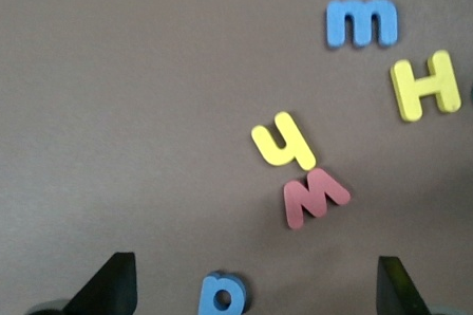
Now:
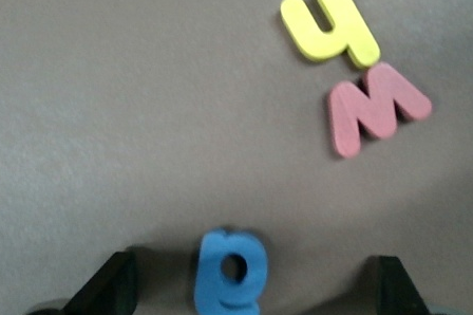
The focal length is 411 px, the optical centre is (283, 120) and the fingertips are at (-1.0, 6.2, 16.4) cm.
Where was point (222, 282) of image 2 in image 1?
[215, 308]
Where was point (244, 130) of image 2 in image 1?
[230, 209]
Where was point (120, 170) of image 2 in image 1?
[153, 233]
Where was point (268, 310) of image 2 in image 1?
out of view
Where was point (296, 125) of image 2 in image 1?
[263, 206]
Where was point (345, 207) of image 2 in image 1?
[295, 261]
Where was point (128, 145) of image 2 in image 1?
[157, 217]
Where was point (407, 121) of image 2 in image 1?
[334, 205]
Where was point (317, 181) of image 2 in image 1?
[277, 243]
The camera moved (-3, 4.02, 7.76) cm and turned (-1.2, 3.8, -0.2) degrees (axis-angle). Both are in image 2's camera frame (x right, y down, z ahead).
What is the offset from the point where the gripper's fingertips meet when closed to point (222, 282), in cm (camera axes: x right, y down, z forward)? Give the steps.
Same point in image 1: (215, 308)
Lens distortion: small
With the camera's turn undone = (215, 308) rotated by (1.2, -3.8, 0.2) degrees = (187, 300)
Parallax in x = 187 - 222 = -35 px
Pixels from centre = 187 - 283 = -96 px
Depth = (focal length · move right - pixels from centre · move ahead) / parallax = (411 · (-3) - (-96) · 7.76) / (-35) = (-1233 - (-744.96)) / (-35) = -488.04 / (-35) = 13.9 cm
Right of the camera = (x - centre x) · depth / focal length = (222 - 283) · 13.9 / 411 = -2.1 cm
Down from the camera = (y - centre y) · depth / focal length = (282 - 120) · 13.9 / 411 = 5.5 cm
Offset = (right, down, depth) - fingertips = (-2.1, 5.5, 13.9) - (-1.0, 6.2, 16.4) = (-1.1, -0.7, -2.5) cm
Would closing now pinch that exact spot? yes
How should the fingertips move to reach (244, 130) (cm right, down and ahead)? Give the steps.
Same point in image 1: (230, 209)
Lens distortion: small
With the camera's turn undone = (230, 209) rotated by (1.2, -3.8, 0.2) degrees = (202, 201)
Parallax in y = 201 - 130 = 71 px
Pixels from centre = 201 - 120 = 81 px
Depth = (focal length · move down - pixels from centre · move ahead) / parallax = (411 · 4.02 - 81 · 7.76) / 71 = (1652.22 - 628.56) / 71 = 1023.66 / 71 = 14.4 cm
Right of the camera = (x - centre x) · depth / focal length = (244 - 283) · 14.4 / 411 = -1.4 cm
Down from the camera = (y - centre y) · depth / focal length = (130 - 120) · 14.4 / 411 = 0.4 cm
Offset = (right, down, depth) - fingertips = (-1.4, 0.4, 14.4) - (-1.0, 6.2, 16.4) = (-0.4, -5.8, -2.0) cm
Would closing now pinch that exact spot? no
